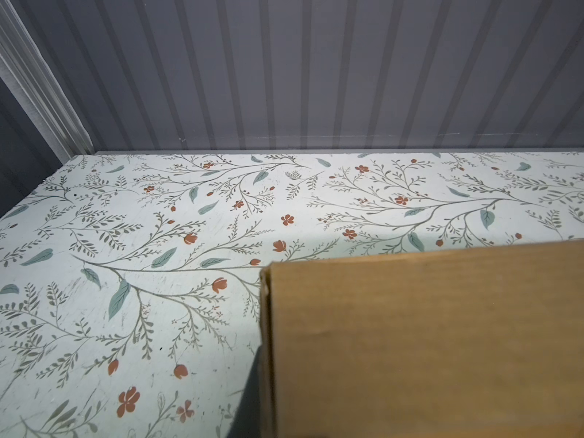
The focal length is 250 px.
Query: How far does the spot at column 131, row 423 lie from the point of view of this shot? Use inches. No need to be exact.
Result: 6 in
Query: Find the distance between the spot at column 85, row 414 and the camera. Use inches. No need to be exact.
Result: 7 in
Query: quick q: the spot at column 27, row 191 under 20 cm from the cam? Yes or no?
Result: no
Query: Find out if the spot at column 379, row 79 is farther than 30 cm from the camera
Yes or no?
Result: yes
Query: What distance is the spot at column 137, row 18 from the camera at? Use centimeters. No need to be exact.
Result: 33 cm
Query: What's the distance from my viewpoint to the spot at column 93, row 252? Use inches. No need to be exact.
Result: 11 in
